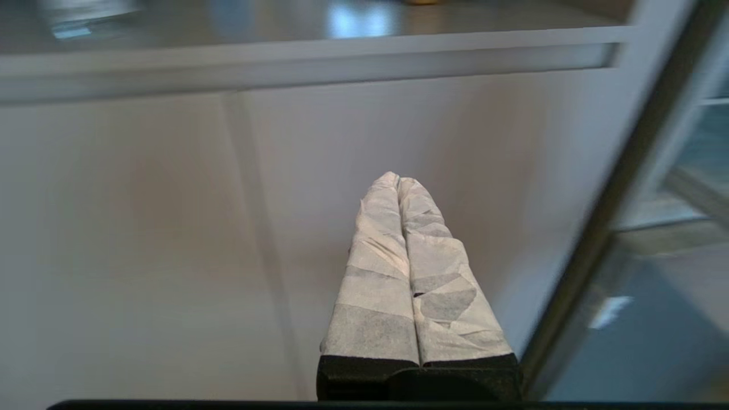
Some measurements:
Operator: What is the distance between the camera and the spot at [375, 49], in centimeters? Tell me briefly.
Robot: From where the picture was taken, the spot at [375, 49] is about 37.2cm away.
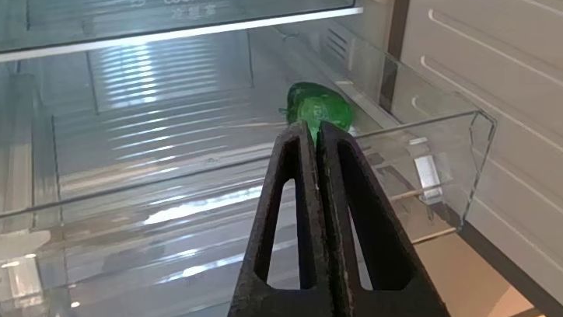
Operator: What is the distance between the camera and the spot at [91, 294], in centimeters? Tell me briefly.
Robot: From where the picture was taken, the spot at [91, 294] is about 38.5cm away.
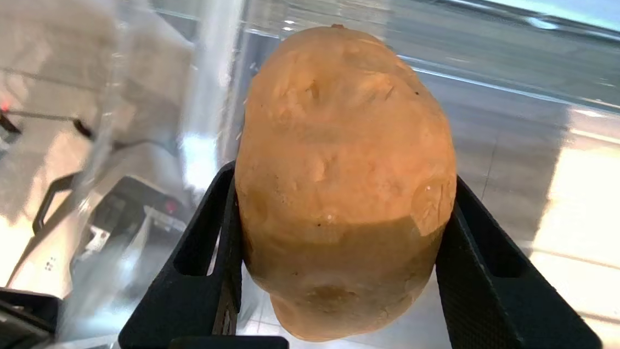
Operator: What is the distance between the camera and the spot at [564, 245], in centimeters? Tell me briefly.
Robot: From where the picture was taken, the spot at [564, 245] is about 31.0cm away.
